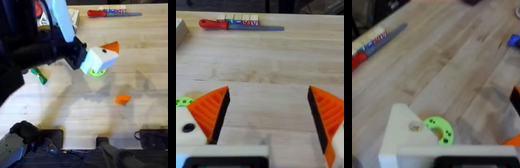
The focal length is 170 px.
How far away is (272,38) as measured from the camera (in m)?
0.601

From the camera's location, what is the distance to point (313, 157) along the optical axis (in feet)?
1.334

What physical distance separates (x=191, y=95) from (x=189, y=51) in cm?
17.3

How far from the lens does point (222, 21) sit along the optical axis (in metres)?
0.620

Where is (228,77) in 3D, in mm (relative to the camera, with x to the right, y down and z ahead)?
(-98, -20, 529)

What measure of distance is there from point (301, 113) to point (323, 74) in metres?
0.147

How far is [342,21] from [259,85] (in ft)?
1.340

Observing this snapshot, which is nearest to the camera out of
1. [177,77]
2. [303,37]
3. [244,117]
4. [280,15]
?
[244,117]

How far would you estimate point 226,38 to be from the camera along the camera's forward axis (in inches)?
24.09

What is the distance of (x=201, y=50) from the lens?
588 millimetres

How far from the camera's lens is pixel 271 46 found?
22.90 inches

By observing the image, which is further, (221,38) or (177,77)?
(221,38)

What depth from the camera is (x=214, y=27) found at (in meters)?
0.627

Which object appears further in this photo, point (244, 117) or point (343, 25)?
point (343, 25)

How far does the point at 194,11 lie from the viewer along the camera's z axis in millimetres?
2128

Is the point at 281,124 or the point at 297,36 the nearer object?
the point at 281,124

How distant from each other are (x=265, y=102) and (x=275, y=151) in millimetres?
132

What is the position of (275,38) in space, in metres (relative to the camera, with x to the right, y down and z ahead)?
(0.054, -0.159, 0.598)

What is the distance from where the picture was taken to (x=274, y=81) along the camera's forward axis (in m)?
0.515

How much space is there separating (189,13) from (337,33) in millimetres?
575

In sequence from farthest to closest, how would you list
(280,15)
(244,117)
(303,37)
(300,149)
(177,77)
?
(280,15)
(303,37)
(177,77)
(244,117)
(300,149)

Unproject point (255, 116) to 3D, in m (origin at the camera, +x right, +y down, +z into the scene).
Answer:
(-0.012, 0.088, 0.463)

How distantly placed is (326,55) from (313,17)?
0.187m
